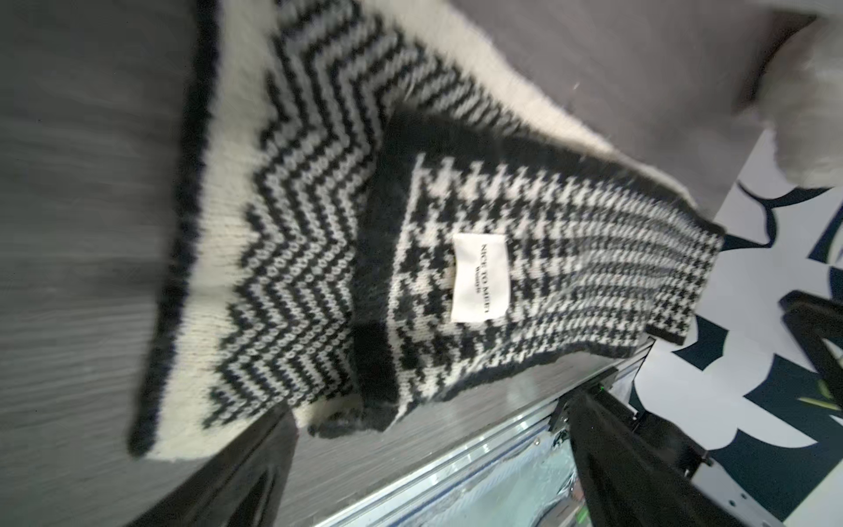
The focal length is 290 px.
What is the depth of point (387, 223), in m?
0.137
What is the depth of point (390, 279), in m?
0.149
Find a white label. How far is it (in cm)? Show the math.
Pixel: (481, 288)
Edges: (479, 321), (482, 234)
Span in pixels = sqrt((482 - 479)^2 + (321 - 234)^2) = 87 px
Real span ≈ 5.1 cm
Distance from the camera = focal length * real span / span in pixels = 290 * 5.1 / 87 = 17.0 cm
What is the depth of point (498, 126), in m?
0.158
